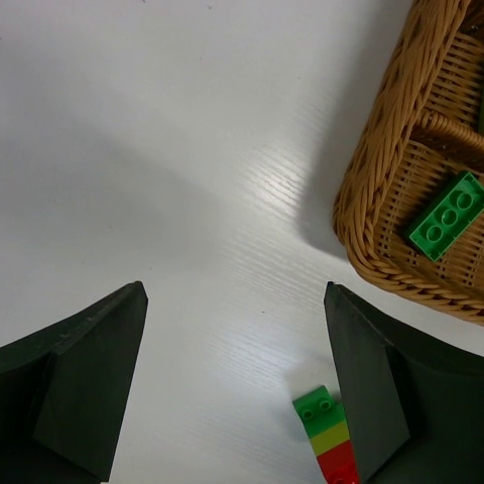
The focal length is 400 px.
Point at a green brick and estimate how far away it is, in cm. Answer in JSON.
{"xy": [464, 199], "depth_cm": 29.1}
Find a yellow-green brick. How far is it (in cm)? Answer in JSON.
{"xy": [332, 438], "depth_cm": 30.2}
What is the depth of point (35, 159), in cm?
26.1
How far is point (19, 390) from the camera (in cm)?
6.9
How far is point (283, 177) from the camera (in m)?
0.287
